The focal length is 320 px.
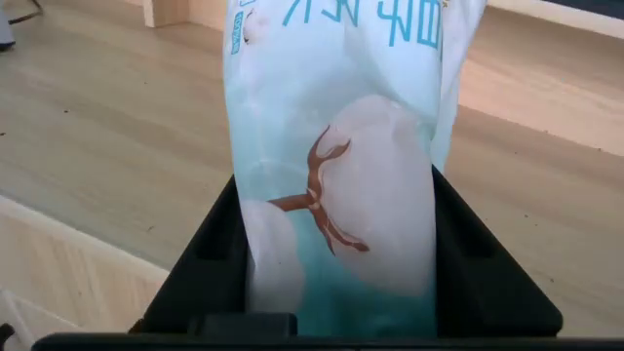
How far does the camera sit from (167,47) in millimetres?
508

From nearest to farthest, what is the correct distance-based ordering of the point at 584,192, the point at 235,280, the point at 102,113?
1. the point at 235,280
2. the point at 102,113
3. the point at 584,192

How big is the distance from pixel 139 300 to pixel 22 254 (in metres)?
0.11

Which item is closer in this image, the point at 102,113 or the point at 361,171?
the point at 361,171

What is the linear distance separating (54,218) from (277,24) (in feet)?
0.73

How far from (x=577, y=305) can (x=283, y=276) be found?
11.95 inches

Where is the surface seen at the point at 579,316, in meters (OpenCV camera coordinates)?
(0.215, 0.112, 0.257)

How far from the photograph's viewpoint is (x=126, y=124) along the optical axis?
0.32 m

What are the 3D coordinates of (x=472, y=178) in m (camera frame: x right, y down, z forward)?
(0.190, 0.001, 0.381)

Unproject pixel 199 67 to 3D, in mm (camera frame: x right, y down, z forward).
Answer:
(-168, -162, 466)

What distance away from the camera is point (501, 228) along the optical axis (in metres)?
0.32

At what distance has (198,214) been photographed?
246 millimetres

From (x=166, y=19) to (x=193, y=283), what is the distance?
66.6cm

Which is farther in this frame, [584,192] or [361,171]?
[584,192]

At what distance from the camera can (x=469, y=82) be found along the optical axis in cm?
52.7

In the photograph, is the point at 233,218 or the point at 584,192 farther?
the point at 584,192

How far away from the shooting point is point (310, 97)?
0.08 m

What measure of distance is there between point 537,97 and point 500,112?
55 mm

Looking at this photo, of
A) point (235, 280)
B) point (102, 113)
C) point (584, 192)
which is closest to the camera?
point (235, 280)

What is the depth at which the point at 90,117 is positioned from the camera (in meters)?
0.32

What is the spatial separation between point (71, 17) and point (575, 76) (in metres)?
0.81

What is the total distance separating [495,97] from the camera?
20.79 inches

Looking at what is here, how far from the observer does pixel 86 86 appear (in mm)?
360
